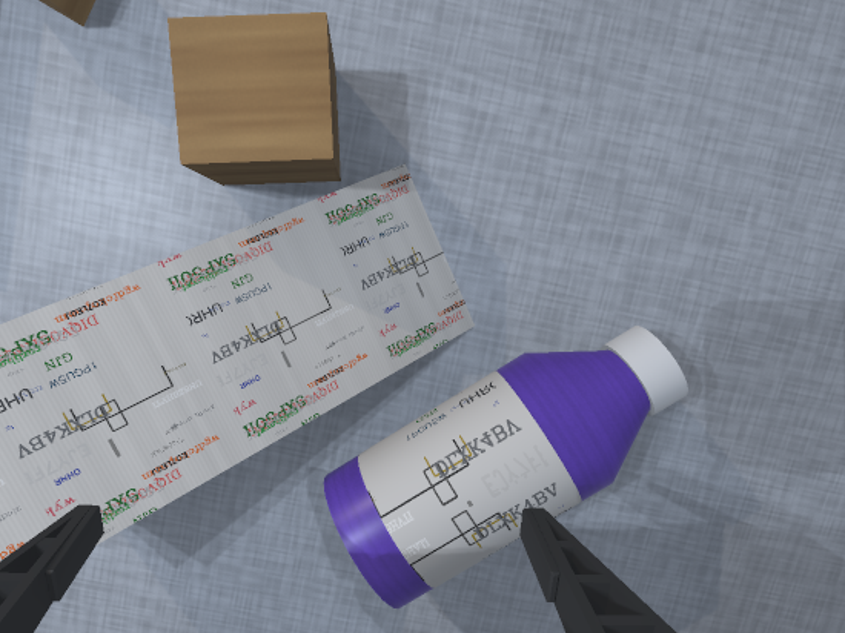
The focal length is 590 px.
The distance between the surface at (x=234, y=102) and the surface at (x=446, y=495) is 13.7 centimeters.
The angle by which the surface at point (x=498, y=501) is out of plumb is 87°.
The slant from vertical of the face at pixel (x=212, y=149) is 90°.
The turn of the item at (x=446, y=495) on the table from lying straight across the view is 32°.
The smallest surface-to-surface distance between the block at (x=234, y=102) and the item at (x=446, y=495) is 8.9 centimeters.
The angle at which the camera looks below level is 82°.
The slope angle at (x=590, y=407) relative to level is 35°.
